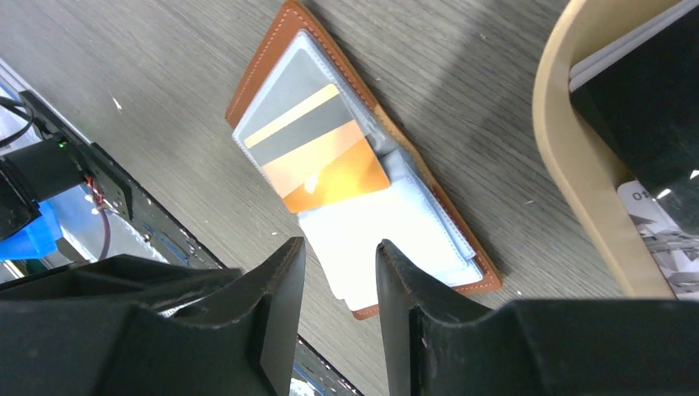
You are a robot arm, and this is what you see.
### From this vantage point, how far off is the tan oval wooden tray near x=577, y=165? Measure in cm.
9.4 centimetres

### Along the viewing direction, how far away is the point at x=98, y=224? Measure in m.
0.596 metres

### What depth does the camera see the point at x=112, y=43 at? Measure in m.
0.263 metres

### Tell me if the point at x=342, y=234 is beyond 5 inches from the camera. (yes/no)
yes

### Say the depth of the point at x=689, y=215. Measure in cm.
9.8 centimetres

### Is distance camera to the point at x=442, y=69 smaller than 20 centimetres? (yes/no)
yes

